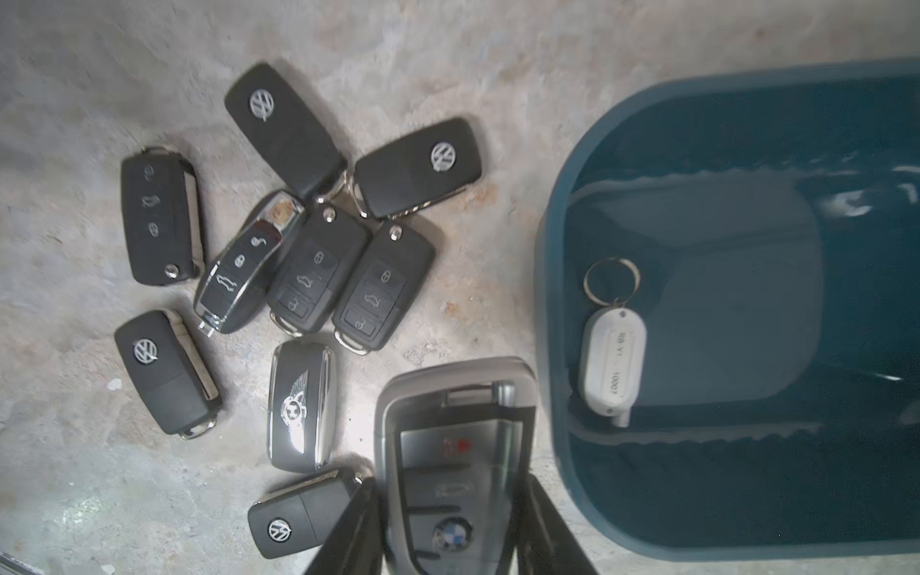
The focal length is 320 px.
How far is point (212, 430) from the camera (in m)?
0.19
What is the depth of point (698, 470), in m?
0.17
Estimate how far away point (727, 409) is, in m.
0.18
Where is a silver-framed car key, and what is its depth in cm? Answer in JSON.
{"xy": [231, 292], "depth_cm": 17.2}
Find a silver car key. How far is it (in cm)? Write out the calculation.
Position in the image: (302, 390)
Edge pixels: (268, 404), (335, 409)
Size in the image = √((335 - 268)² + (409 - 404)²) = 67 px
Real size ≈ 3.6 cm
Distance from the camera = focal length × real size / size in the image = 320 × 3.6 / 67 = 17.2 cm
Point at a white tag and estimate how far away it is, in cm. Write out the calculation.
Position in the image: (615, 330)
Edge pixels: (604, 415), (619, 308)
Size in the image = √((619 - 604)² + (415 - 308)²) = 108 px
Real size ≈ 5.5 cm
Distance from the camera = focal length × real size / size in the image = 320 × 5.5 / 108 = 16.3 cm
